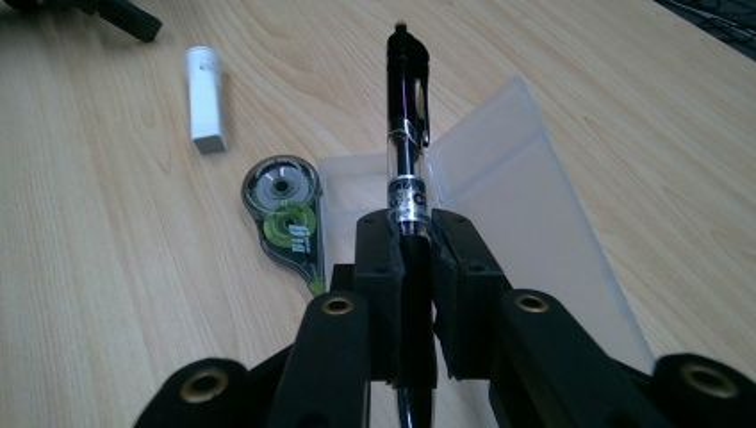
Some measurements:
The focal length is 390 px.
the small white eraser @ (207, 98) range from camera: 27.2 cm.
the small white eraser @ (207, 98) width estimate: 2.2 cm.
